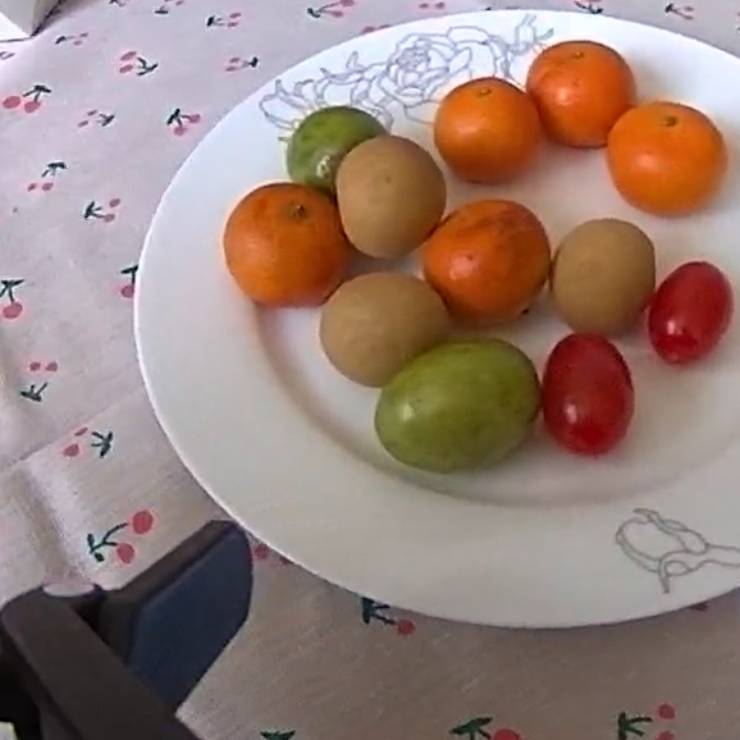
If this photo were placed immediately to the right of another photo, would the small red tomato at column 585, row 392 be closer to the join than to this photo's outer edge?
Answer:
no
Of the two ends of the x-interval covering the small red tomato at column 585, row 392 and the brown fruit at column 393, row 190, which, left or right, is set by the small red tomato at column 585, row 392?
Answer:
right
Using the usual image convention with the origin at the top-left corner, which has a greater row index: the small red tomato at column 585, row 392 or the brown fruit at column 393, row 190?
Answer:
the small red tomato
